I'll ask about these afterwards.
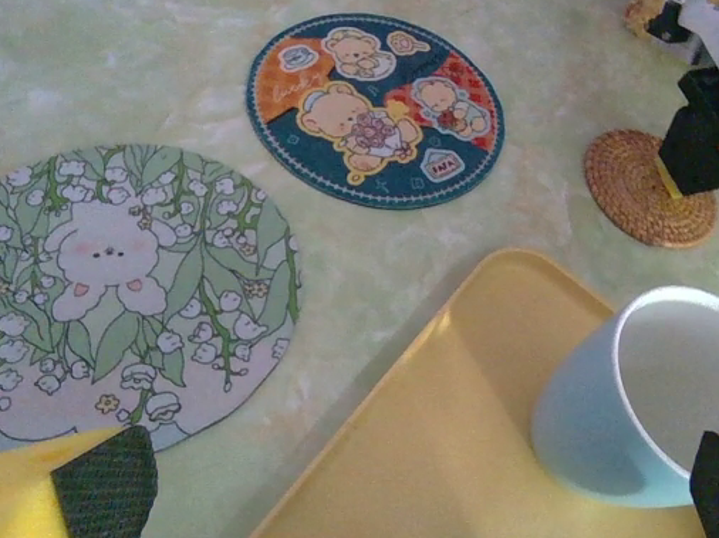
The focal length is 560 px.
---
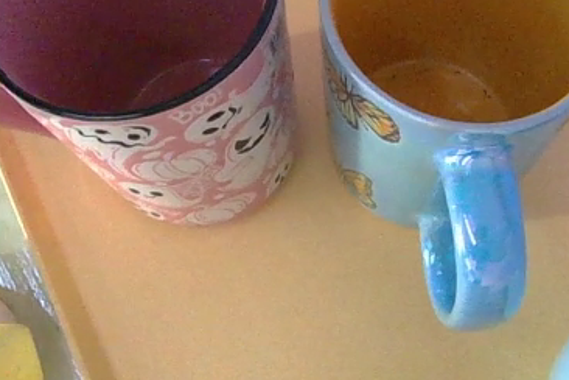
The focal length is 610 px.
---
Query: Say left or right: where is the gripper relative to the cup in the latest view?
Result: right
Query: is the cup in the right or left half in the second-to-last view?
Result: right
